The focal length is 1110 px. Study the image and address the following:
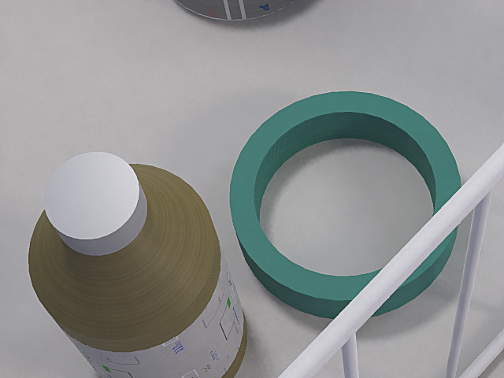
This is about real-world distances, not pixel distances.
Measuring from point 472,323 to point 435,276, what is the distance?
0.025 metres

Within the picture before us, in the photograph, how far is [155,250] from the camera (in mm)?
358

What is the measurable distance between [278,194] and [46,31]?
0.147 meters

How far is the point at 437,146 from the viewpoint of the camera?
18.40 inches

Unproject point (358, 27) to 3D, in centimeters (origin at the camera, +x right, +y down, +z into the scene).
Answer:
(5.1, -7.6, 52.6)

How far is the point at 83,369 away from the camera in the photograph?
46.7 cm

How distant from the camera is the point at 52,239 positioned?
363mm

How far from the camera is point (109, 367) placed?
40.1cm

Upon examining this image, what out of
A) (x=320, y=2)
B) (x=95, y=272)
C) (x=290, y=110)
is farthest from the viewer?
(x=320, y=2)

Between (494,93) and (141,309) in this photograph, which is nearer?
(141,309)

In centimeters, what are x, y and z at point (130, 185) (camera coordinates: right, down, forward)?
(-3.8, -0.1, 34.2)

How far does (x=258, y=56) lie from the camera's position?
0.525m

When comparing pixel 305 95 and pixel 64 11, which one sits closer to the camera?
pixel 305 95

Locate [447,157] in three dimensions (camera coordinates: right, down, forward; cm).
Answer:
(8.2, -1.3, 46.5)

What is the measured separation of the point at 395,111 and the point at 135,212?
0.173 m

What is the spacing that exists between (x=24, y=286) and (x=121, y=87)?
0.347 feet

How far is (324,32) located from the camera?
527mm

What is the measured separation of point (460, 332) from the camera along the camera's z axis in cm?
35.6

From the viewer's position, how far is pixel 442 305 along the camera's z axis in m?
0.462

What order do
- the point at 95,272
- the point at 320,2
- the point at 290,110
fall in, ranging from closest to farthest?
1. the point at 95,272
2. the point at 290,110
3. the point at 320,2

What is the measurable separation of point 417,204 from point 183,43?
139 mm

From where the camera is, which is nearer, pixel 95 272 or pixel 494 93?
pixel 95 272
